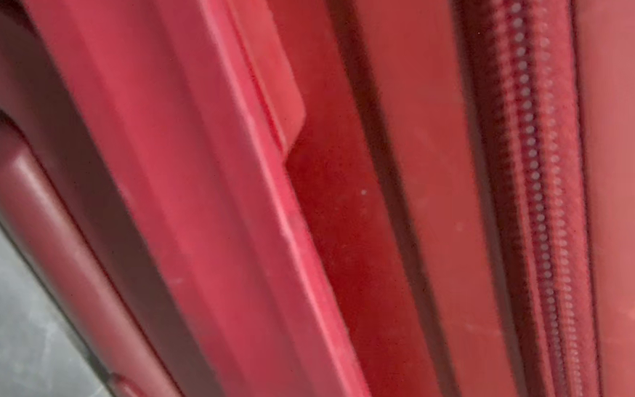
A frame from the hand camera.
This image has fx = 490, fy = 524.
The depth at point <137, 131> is 6.6 cm.
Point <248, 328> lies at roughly 7.9 cm from the camera.
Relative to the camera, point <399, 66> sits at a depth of 7.2 cm.
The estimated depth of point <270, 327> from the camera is 7.7 cm.
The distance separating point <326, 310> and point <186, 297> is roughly 2.3 cm.
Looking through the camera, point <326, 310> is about 7.6 cm away.
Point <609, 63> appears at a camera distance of 6.4 cm.
